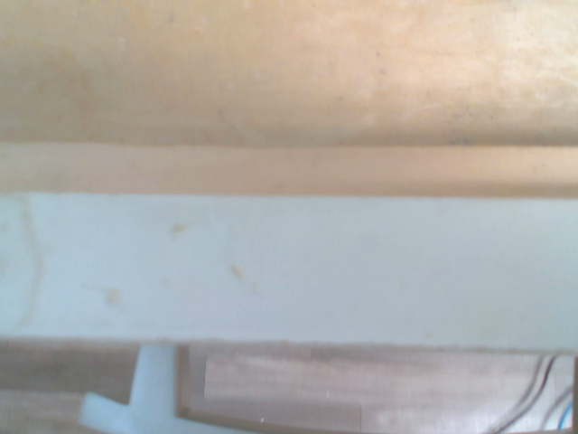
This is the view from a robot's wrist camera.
Q1. Work out how far point 444,386 is from the camera's viewpoint.
[1] 60 centimeters
[2] 41 centimeters
[3] 87 centimeters
A1. 3

Q2. Estimate how far point 349,419 lies from point 273,374 in the physical scene.
[1] 37 centimeters
[2] 60 centimeters
[3] 14 centimeters
[4] 23 centimeters
A2. 3

Q3. Find the distance between point 364,415 and the camera.
[1] 195 centimeters
[2] 130 centimeters
[3] 293 centimeters
[4] 87 centimeters
A3. 4

Q4. How far would I have to move to get from point 195,400 to point 364,415 in a straight line?
[1] 27 centimeters
[2] 17 centimeters
[3] 42 centimeters
[4] 11 centimeters
A4. 1

